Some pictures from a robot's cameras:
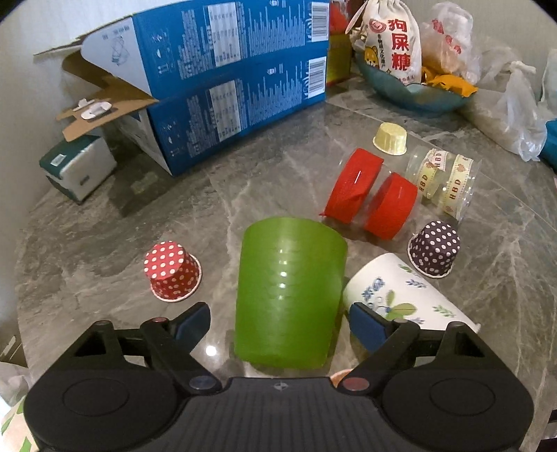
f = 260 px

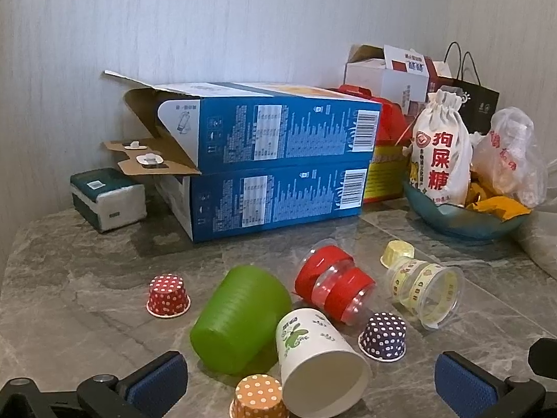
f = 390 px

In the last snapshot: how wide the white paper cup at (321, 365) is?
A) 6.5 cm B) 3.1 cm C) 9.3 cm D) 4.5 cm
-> A
